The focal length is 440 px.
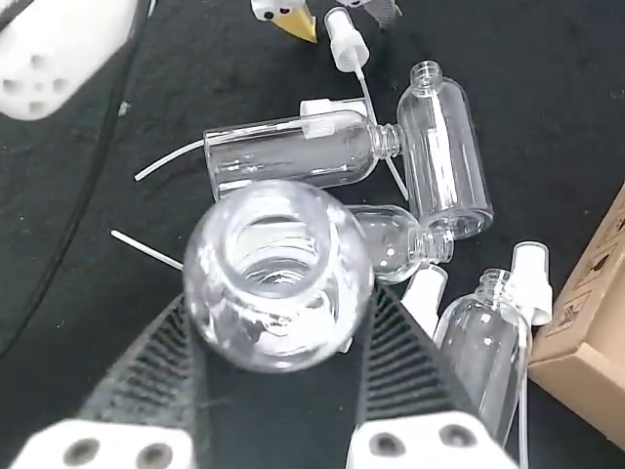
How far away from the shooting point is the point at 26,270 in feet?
0.797

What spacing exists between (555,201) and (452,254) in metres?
0.074

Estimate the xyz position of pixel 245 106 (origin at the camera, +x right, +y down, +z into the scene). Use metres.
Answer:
(-0.039, -0.078, 0.284)

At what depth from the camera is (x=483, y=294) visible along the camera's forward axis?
0.755ft

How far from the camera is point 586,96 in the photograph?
29.2 cm

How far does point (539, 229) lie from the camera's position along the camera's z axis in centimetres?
26.1

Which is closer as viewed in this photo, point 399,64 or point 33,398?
point 33,398

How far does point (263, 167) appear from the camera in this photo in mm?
238

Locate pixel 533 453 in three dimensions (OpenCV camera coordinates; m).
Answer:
(0.109, 0.108, 0.215)

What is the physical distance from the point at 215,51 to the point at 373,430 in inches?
11.16

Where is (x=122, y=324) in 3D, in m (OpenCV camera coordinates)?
(-0.095, 0.049, 0.230)

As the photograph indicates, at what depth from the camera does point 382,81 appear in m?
0.296

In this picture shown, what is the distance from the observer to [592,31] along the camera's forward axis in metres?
0.313

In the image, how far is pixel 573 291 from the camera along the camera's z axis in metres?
0.236

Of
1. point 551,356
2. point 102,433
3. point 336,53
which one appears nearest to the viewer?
point 102,433

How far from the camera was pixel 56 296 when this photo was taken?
0.238 meters

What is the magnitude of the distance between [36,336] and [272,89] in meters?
0.197

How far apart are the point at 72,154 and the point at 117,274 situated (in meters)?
0.085

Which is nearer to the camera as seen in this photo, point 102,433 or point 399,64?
point 102,433

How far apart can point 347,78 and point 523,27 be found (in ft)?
0.439

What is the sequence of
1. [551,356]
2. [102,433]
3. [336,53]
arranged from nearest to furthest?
[102,433]
[551,356]
[336,53]

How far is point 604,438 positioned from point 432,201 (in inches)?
5.73

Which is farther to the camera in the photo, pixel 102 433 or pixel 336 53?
pixel 336 53
